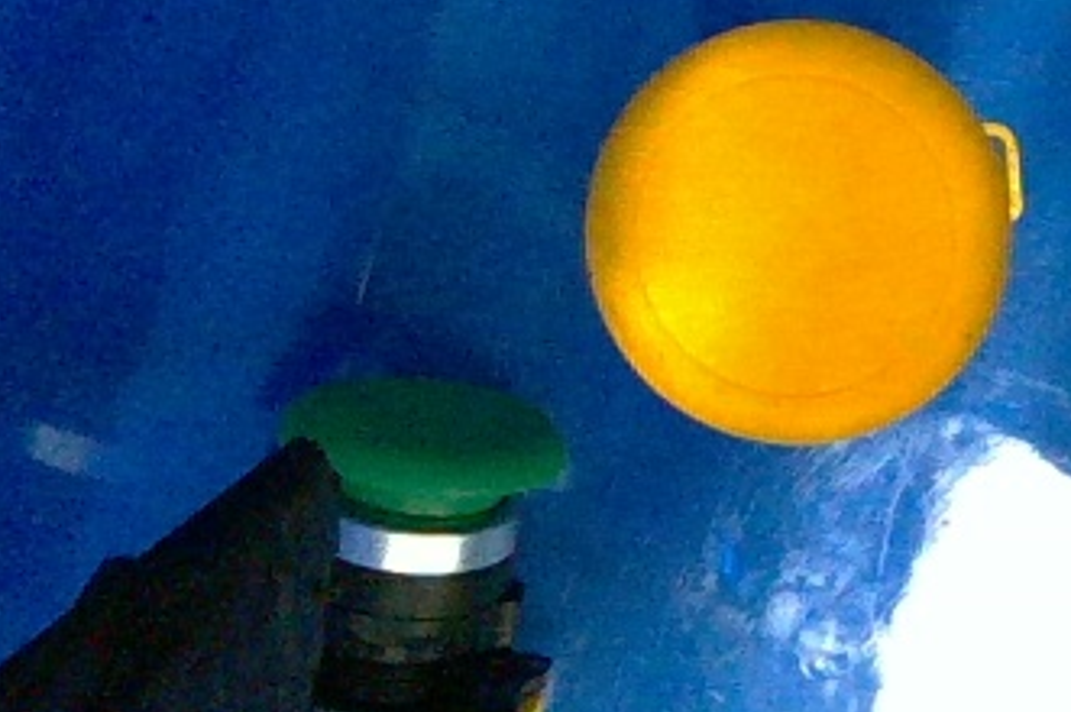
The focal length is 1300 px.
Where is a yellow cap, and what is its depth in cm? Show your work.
Pixel: (800, 202)
Edges: (757, 438), (840, 26)
Size in the image = sqrt((840 - 757)^2 + (438 - 26)^2) = 420 px
Real size ≈ 3.4 cm
Depth = focal length * real size / size in the image = 1300 * 3.4 / 420 = 10.5 cm
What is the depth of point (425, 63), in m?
0.181
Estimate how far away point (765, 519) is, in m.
0.181
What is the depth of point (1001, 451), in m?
0.181
